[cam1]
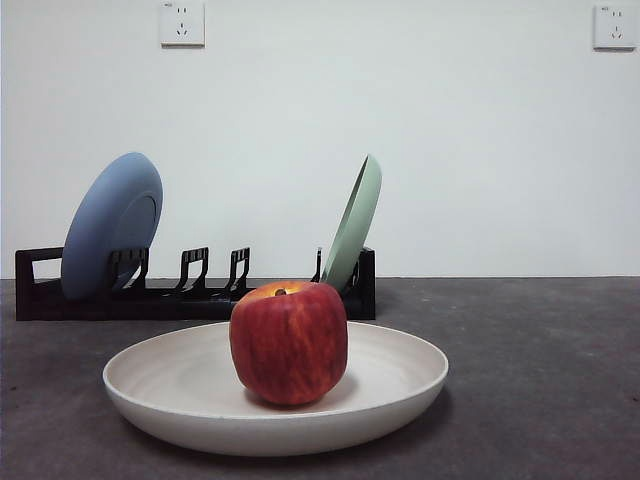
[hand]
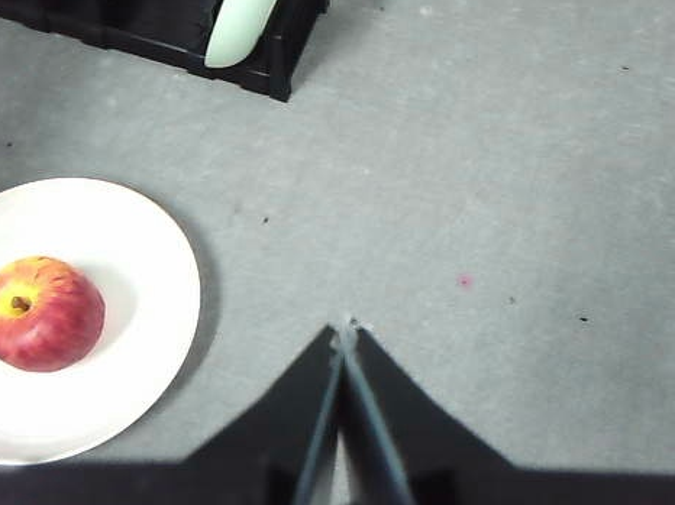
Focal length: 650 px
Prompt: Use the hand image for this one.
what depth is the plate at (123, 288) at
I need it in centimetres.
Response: Roughly 48.1 centimetres from the viewpoint.

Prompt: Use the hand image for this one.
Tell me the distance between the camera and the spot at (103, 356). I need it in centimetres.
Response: 45.8 centimetres or so.

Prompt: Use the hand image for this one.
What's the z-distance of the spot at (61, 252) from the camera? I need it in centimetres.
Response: Looks like 49.1 centimetres.

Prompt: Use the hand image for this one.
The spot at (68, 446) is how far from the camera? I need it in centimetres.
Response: It's about 42.2 centimetres away.

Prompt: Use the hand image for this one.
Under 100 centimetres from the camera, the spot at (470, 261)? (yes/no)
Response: yes

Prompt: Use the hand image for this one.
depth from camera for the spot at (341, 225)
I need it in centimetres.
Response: Looks like 50.6 centimetres.

